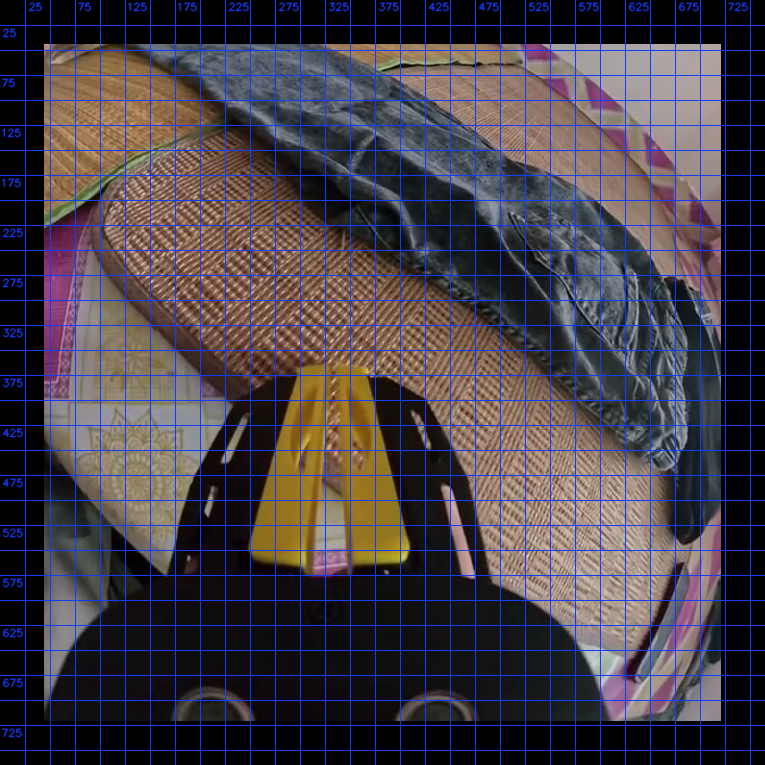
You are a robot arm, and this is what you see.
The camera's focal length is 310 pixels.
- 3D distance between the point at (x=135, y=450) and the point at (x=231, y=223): 440 mm.
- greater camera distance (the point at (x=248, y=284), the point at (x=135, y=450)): The point at (x=248, y=284).
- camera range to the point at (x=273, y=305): 496 mm.
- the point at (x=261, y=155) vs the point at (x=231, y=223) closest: The point at (x=231, y=223).
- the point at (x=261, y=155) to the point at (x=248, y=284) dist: 372 mm.
